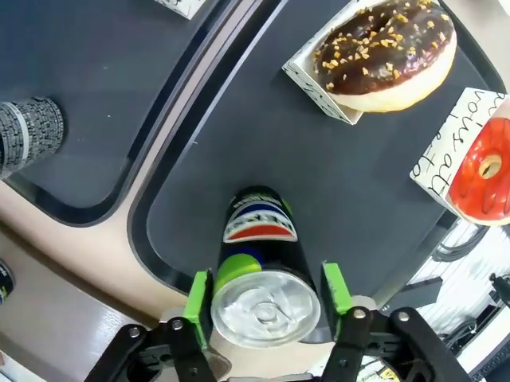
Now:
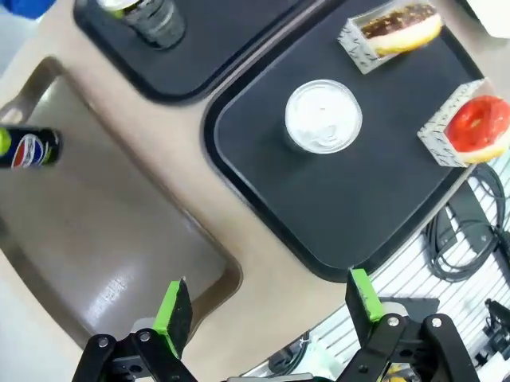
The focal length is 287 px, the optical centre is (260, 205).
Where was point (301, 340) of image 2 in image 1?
hidden
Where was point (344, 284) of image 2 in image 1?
hidden
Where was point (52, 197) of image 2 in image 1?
[30, 314]
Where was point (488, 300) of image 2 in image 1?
[492, 275]
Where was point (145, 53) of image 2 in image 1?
[37, 160]
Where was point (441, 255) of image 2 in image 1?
[441, 242]
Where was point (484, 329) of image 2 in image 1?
[489, 292]
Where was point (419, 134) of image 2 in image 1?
[413, 176]
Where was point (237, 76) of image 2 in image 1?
[152, 165]
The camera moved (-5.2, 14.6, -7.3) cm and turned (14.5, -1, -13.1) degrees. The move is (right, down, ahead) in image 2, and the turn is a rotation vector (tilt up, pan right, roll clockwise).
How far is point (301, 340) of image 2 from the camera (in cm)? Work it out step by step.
Same point in image 1: hidden, so can't triangulate
Estimated depth ≈ 48.7 cm
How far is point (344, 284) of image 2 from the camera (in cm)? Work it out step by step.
Same point in image 1: hidden, so can't triangulate
Estimated depth ≈ 33.4 cm
